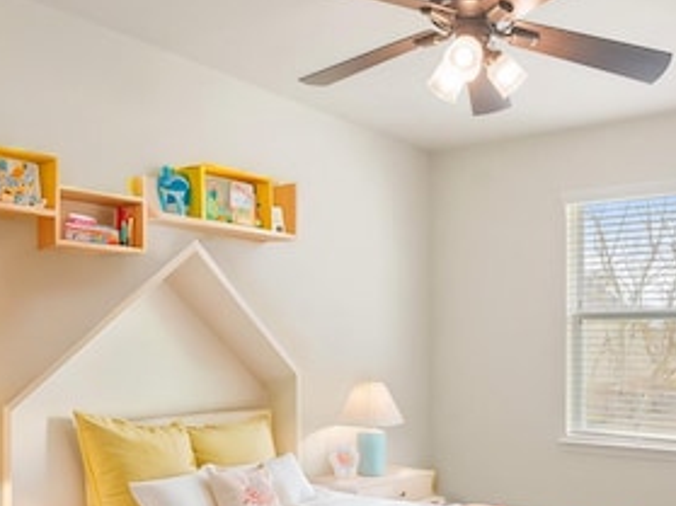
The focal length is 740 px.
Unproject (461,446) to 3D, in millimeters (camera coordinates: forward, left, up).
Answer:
(4994, -857, -1346)

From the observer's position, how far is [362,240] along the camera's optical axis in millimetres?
4789

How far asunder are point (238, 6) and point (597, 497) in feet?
10.9

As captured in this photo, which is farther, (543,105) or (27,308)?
(543,105)

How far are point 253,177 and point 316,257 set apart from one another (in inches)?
28.9

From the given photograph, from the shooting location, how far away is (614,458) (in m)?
4.23

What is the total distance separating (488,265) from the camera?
4993 millimetres

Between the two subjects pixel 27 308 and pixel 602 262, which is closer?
pixel 27 308

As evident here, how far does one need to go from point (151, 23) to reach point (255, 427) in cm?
188

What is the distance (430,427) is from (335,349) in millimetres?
1103

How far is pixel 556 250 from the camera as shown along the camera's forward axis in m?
4.66

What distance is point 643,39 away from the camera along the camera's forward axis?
3.28m

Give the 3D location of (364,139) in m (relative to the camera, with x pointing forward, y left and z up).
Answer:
(4.89, -0.20, 0.70)

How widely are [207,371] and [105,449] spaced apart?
810 mm

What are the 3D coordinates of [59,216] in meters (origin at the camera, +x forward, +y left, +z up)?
(3.26, 1.06, 0.12)

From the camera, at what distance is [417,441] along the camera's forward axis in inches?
198

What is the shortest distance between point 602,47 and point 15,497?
2756mm

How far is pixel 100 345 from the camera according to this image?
11.5 feet

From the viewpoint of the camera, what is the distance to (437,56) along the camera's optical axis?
365 cm

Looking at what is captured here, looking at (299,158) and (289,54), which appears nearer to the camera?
(289,54)

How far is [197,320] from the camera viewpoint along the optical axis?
13.0 ft
